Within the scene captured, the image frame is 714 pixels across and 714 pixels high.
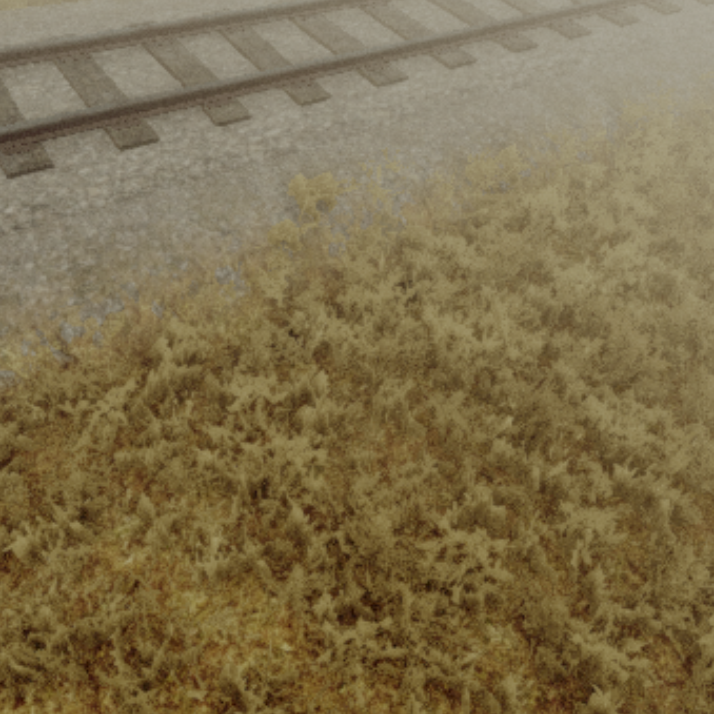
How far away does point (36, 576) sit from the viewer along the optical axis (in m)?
4.59

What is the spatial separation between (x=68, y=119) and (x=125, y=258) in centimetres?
175

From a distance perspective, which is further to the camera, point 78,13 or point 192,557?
point 78,13

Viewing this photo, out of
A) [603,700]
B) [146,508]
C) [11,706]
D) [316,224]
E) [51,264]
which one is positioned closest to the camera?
[11,706]

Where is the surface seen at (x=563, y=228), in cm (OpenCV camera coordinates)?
(217, -141, 717)

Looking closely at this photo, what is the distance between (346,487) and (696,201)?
5.94m

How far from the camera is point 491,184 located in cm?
741

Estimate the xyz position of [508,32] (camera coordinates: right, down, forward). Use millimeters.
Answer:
(2194, -4713, 9279)

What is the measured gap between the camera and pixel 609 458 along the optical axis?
5840mm

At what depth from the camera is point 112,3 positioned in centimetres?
866

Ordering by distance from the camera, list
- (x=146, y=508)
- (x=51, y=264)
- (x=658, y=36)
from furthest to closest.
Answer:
(x=658, y=36), (x=51, y=264), (x=146, y=508)

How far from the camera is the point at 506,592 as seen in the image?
4.97 meters

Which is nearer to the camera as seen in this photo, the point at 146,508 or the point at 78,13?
the point at 146,508

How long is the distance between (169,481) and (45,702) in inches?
55.2

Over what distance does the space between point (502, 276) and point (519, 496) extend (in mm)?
2524

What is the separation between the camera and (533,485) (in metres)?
5.46

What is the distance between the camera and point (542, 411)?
18.1 feet

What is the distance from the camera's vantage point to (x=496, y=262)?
6.77m

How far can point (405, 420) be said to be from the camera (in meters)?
5.70

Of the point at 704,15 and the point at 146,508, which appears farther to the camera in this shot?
the point at 704,15

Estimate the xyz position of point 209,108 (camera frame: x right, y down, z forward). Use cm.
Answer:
(-162, -274, 696)

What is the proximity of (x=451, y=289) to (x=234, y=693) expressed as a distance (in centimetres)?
366

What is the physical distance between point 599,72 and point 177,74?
5.98m
